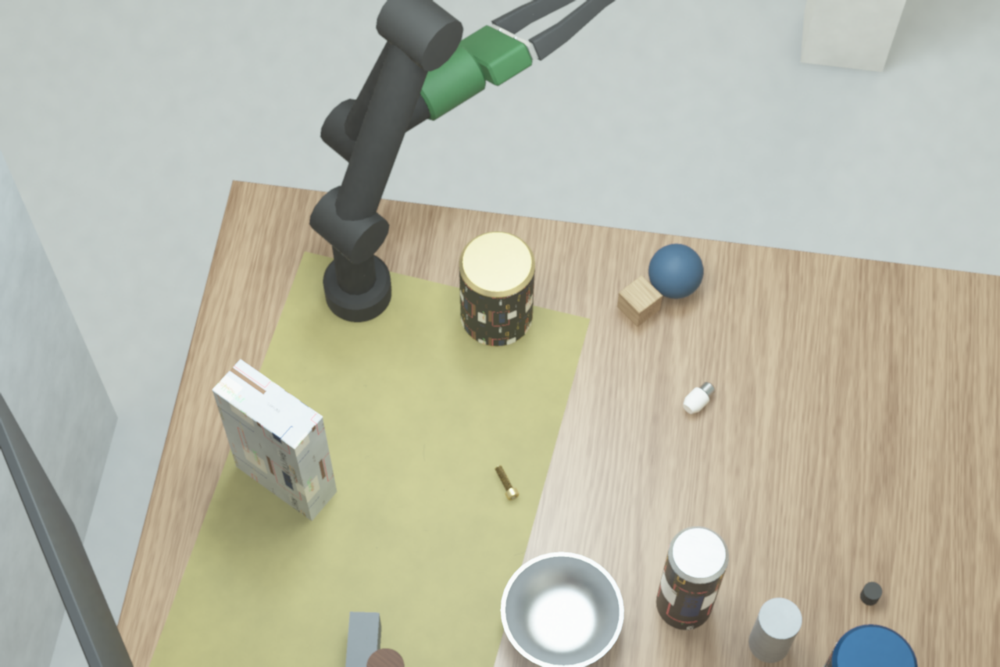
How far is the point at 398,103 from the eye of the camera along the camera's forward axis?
1541 millimetres

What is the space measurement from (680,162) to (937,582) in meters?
1.178

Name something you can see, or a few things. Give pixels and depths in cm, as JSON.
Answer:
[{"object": "bowl", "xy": [562, 610], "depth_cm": 161.1}, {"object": "ball", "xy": [676, 271], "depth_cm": 173.0}]

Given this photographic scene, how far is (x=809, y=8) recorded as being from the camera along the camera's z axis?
2737 mm

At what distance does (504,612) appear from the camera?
1.580m

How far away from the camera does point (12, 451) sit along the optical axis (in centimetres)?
118.4

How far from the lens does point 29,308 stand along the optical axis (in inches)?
80.17

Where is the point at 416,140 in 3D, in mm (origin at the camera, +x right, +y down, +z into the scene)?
(-130, -303, 2705)

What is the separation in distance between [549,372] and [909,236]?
1.078 m

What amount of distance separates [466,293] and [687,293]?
23.2cm

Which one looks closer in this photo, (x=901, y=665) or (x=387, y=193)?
(x=901, y=665)

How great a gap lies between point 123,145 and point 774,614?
1.525m

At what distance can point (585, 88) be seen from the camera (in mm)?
2754

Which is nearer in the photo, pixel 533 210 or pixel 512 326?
pixel 512 326

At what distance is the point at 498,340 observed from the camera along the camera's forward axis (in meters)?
1.730

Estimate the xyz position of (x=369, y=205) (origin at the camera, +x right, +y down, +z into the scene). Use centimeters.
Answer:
(-12.2, -12.1, 161.7)

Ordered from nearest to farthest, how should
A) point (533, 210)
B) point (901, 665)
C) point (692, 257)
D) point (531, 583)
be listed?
point (901, 665)
point (531, 583)
point (692, 257)
point (533, 210)

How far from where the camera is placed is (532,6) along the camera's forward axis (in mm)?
1758
